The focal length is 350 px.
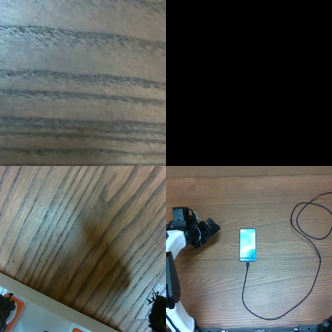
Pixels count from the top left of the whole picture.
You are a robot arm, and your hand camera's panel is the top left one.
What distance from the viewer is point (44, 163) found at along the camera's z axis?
119mm

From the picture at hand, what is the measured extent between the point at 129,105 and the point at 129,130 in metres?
0.011

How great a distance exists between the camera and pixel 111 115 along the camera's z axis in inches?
5.12

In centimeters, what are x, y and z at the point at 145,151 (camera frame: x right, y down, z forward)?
(2.6, 2.8, 14.4)

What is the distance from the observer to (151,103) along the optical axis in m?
0.140

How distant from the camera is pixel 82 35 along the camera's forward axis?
0.116 metres

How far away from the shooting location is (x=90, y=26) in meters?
0.117

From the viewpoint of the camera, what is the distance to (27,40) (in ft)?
0.348

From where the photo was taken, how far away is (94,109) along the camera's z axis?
0.410 ft

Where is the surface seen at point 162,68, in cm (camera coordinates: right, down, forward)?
(3.2, -0.6, 13.9)

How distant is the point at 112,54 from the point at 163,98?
33mm

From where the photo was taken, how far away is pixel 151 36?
132 millimetres

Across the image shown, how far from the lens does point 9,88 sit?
0.106m

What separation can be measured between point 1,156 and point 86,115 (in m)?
0.032

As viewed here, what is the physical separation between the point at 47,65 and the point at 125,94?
35mm

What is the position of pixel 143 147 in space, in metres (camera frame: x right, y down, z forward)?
(0.025, 0.026, 0.143)
